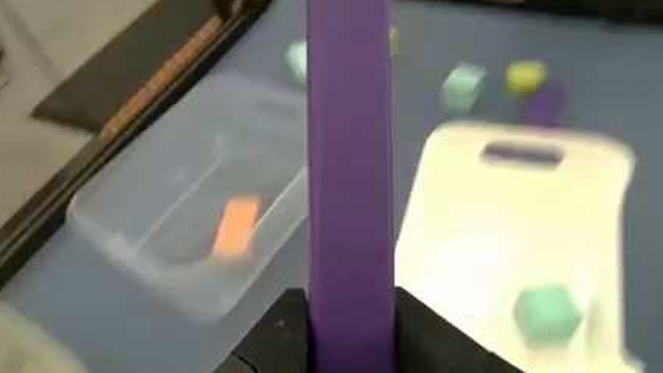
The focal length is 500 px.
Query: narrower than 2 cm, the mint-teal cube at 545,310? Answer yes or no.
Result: no
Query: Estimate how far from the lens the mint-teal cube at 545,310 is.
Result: Roughly 33.8 cm from the viewpoint.
